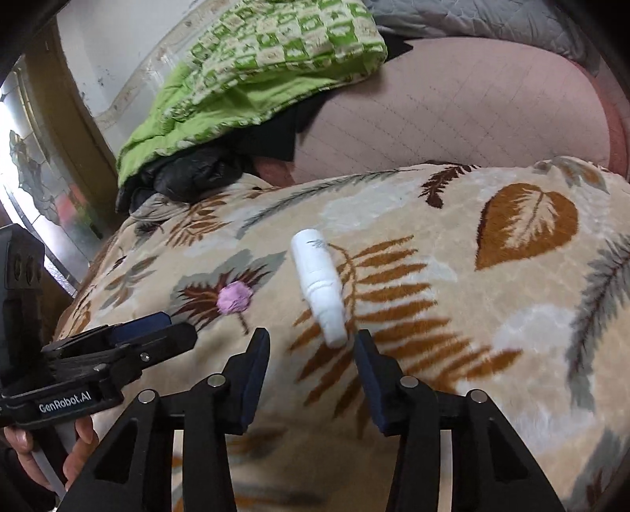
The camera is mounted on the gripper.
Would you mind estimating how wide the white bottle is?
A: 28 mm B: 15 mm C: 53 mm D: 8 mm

A

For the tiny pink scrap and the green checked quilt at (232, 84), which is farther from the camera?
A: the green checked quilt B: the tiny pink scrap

A

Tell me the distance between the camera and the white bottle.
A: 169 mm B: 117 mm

A

